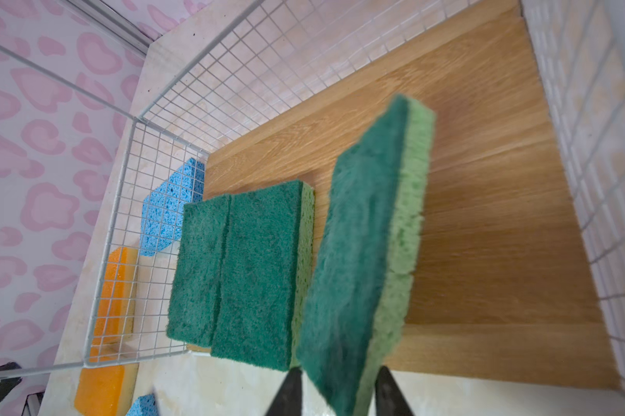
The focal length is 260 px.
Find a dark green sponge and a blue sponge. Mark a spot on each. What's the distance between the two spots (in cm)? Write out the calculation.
Dark green sponge: at (195, 290), depth ≈ 21.6 cm
Blue sponge: at (182, 190), depth ≈ 30.2 cm
Offset across the image ≈ 11.0 cm
Depth offset = 30.2 - 21.6 = 8.6 cm
Straight-line distance = √(offset across the image² + depth offset²) = √(11.0² + 8.6²) = 14.0 cm
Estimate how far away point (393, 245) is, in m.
0.089
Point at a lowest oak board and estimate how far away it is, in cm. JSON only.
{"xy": [504, 317], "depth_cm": 11.5}
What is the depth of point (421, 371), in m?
0.130
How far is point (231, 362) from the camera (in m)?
0.225
